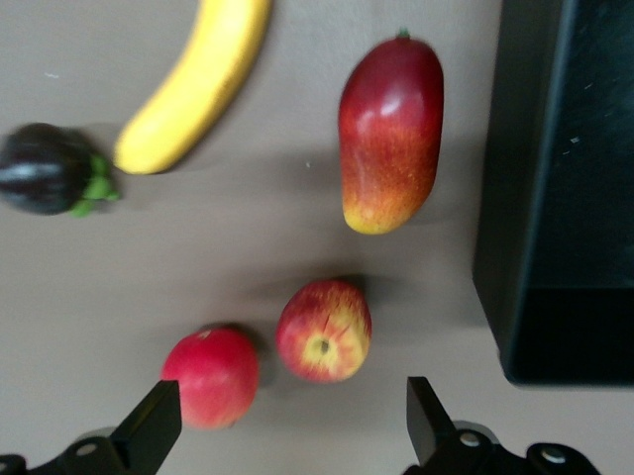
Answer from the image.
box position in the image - x=565, y=189
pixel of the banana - x=195, y=86
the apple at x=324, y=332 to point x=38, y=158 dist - 217 millimetres.
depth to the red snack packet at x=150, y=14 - No red snack packet in this image.
